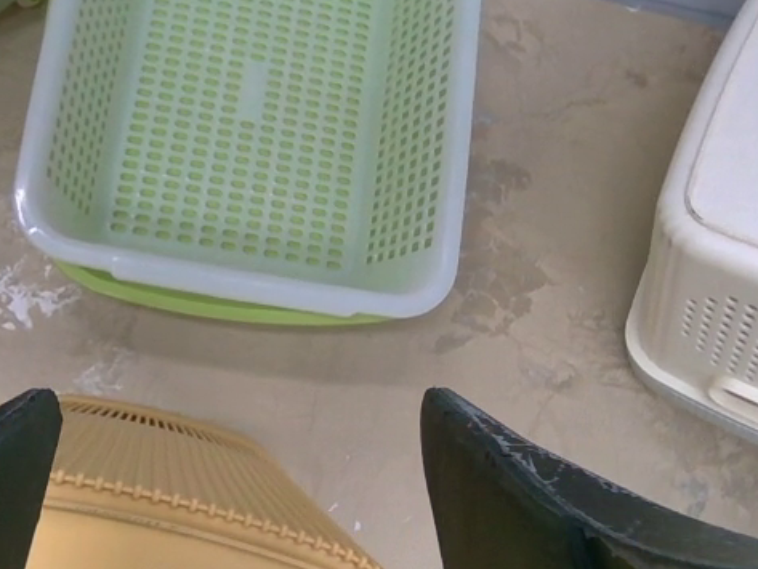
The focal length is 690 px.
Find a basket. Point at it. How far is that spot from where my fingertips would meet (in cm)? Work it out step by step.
Where the fingertips would meet: pixel (243, 399), depth ≈ 14.8 cm
Basket: pixel (245, 140), depth ≈ 52.6 cm
Forward = object depth − fingertip depth = 52.6 − 14.8 = 37.8 cm
Right of the fingertips ≈ -1.7 cm
Down from the fingertips ≈ -13.6 cm
Straight-line distance = √(forward² + right² + down²) = √(37.8² + (-1.7)² + (-13.6)²) = 40.2 cm
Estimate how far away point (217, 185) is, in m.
0.52
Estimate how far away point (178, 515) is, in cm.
18.7
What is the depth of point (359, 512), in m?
0.49
